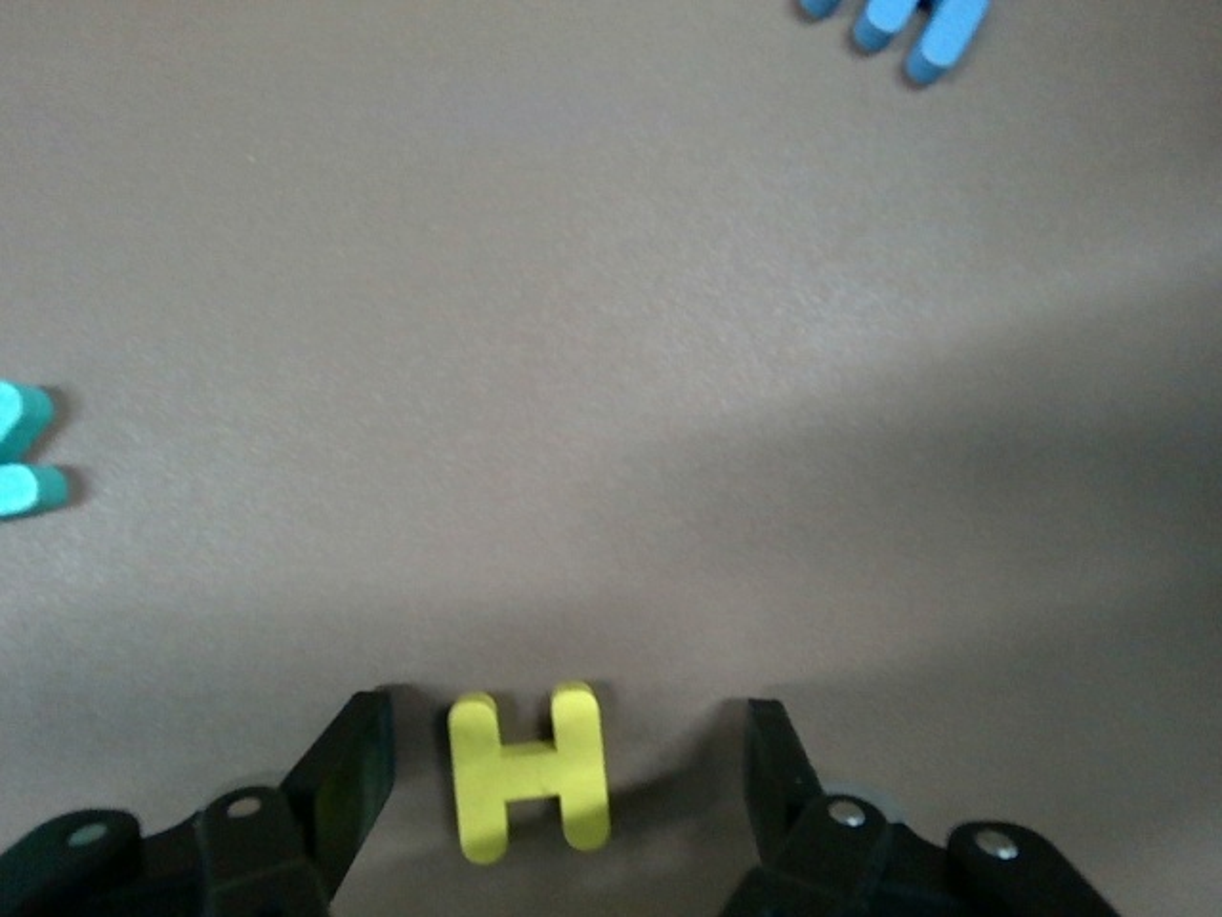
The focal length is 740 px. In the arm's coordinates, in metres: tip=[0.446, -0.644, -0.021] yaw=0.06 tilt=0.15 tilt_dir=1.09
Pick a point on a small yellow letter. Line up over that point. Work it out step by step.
Small yellow letter: pixel (499, 774)
Where the gripper would land: (570, 746)
Error right in the picture ≈ -0.014 m
Error up in the picture ≈ 0.002 m
Picture right, in the arm's axes = (cos(yaw), sin(yaw)) = (cos(0.06), sin(0.06)) = (0.998, 0.060)
Picture up, in the arm's axes = (-sin(yaw), cos(yaw)) = (-0.060, 0.998)
Move = error right · picture right + error up · picture up = -0.014 · (0.998, 0.060) + 0.002 · (-0.060, 0.998) = (-0.014, 0.001) m
Target = tip + move = (0.446, -0.644) + (-0.014, 0.001) = (0.432, -0.643) m
Length of the move = √((-0.014)² + 0.001²) = 0.014 m
Lined up before the move (within 0.02 m)? 0.014 < 0.02, so yes
